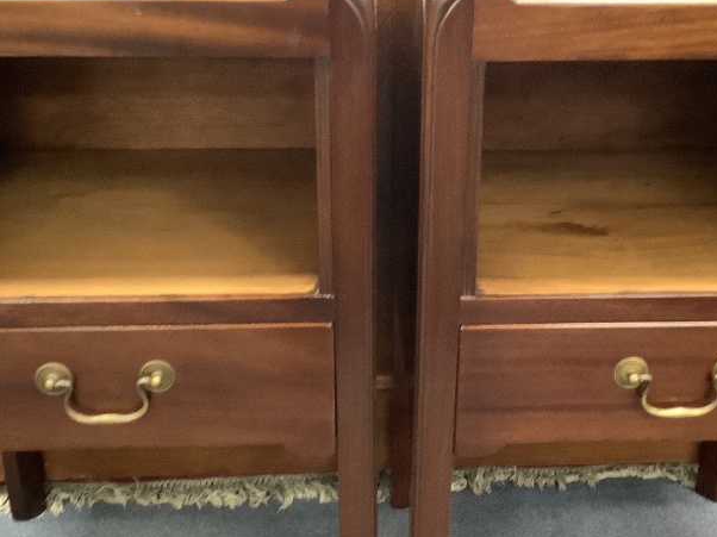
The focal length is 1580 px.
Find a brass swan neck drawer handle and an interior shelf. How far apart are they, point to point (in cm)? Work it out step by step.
Brass swan neck drawer handle: at (66, 385), depth ≈ 121.0 cm
Interior shelf: at (124, 225), depth ≈ 130.4 cm
Difference in the image plane ≈ 13.0 cm
Depth difference = 130.4 - 121.0 = 9.4 cm
Straight-line distance = √(difference in the image plane² + depth difference²) = √(13.0² + 9.4²) = 16.0 cm
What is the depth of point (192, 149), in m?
1.488
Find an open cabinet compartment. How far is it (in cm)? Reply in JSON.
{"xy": [100, 174], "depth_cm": 141.3}
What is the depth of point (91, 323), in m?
1.199
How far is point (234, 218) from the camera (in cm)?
131.6
